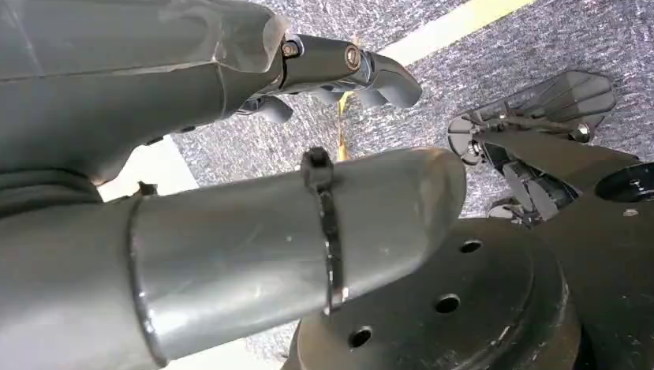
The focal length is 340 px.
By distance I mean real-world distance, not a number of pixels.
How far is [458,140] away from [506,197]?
123mm

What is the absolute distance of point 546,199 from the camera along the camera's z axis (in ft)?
0.828

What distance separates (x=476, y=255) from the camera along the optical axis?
0.116m

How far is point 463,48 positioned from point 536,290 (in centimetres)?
47.4

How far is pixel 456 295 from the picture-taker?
0.103m

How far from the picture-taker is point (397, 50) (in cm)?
54.7

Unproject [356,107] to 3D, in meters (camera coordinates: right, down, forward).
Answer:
(0.056, -0.144, 0.639)

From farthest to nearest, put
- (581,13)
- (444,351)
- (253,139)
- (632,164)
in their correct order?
(253,139) > (581,13) > (632,164) > (444,351)

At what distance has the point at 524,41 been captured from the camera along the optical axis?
44.3cm

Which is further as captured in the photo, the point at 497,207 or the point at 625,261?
the point at 497,207

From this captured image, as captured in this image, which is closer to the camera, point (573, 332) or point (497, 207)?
point (573, 332)

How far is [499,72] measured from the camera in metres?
0.475

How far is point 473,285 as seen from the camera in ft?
0.340

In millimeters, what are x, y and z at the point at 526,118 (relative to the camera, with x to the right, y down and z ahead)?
(247, -82, 422)

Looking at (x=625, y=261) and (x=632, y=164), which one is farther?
(x=632, y=164)

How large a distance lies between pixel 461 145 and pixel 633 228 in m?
0.408

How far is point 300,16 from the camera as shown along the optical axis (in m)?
0.613

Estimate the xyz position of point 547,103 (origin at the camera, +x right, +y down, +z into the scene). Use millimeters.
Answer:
(288, -106, 446)

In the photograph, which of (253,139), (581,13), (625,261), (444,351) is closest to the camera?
(444,351)

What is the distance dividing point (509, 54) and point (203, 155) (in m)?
0.836

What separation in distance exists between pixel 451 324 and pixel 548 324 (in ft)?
0.078

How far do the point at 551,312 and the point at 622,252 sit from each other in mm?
78

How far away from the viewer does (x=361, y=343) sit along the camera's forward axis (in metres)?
0.112
